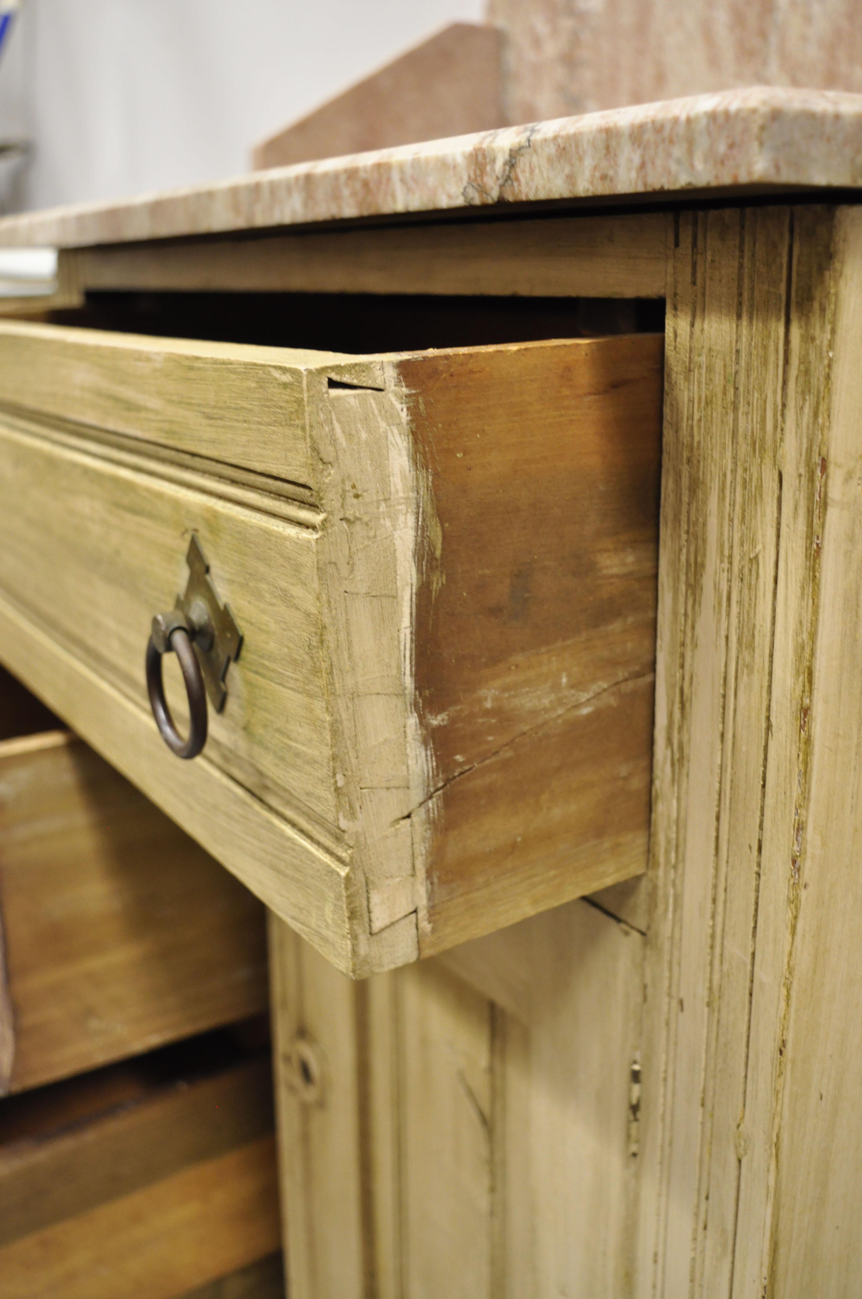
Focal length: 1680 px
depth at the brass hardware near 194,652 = 45 centimeters
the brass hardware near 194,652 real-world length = 6 centimeters
